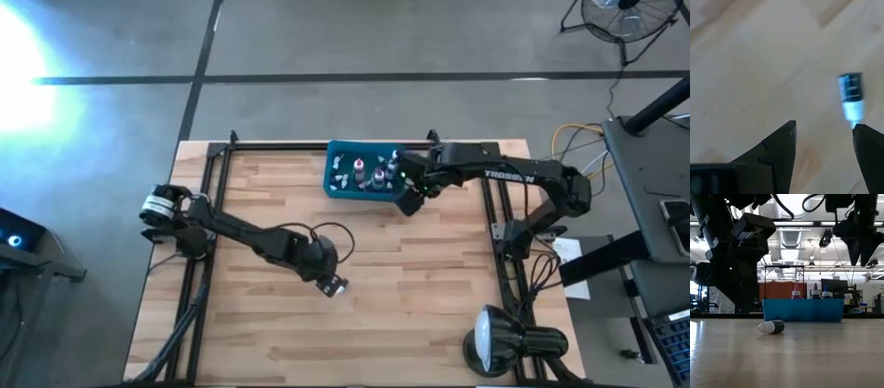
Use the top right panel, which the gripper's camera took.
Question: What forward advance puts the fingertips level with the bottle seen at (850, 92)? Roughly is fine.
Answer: 4 cm

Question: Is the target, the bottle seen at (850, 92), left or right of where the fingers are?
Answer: Right

